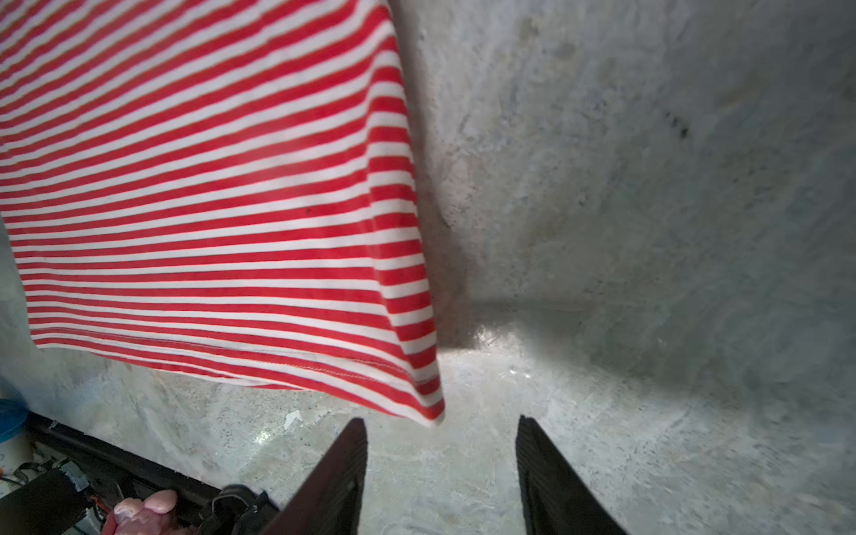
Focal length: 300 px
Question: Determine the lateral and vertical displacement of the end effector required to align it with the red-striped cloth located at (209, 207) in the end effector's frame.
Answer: left: 12.4 centimeters, up: 3.9 centimeters

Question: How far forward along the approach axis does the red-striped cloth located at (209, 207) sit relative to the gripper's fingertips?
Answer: approx. 10.1 centimeters

